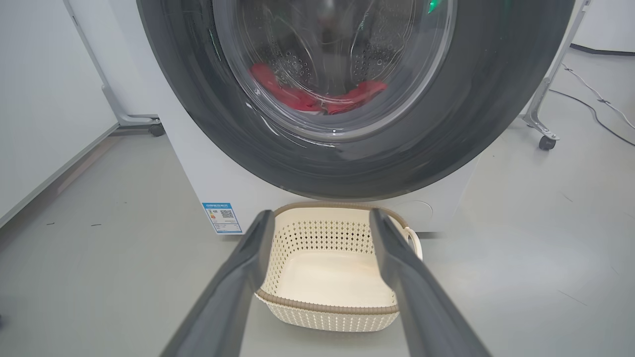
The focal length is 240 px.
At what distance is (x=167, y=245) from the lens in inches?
22.69

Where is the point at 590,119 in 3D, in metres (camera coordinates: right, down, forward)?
(1.217, -0.238, 1.030)

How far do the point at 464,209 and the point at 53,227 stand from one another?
110.7 cm

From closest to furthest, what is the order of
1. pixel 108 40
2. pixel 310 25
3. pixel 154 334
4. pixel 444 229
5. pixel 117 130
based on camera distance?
pixel 310 25 < pixel 154 334 < pixel 444 229 < pixel 108 40 < pixel 117 130

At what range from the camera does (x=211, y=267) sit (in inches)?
20.93

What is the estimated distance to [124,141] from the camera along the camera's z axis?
94.5cm

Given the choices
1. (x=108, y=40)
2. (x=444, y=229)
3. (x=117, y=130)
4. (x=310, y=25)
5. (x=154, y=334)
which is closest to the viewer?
(x=310, y=25)

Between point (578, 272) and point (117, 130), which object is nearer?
point (578, 272)

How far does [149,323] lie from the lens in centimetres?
44.2

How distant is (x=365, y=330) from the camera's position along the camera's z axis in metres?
0.358

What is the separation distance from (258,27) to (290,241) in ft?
1.298

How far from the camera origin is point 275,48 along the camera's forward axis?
0.370 m

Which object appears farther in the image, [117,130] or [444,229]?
[117,130]

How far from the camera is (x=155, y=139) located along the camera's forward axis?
94.6cm

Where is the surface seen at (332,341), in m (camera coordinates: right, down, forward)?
(0.024, 0.290, 0.413)

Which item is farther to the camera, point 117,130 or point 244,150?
point 117,130

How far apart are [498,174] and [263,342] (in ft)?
2.617

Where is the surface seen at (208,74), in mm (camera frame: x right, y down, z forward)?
(-150, -134, 330)

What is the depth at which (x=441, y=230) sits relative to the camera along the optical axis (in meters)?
0.551

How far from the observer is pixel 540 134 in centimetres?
93.2

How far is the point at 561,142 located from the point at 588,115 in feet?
1.287

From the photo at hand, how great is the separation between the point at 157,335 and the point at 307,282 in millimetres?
286

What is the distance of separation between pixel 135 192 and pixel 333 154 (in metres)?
0.672
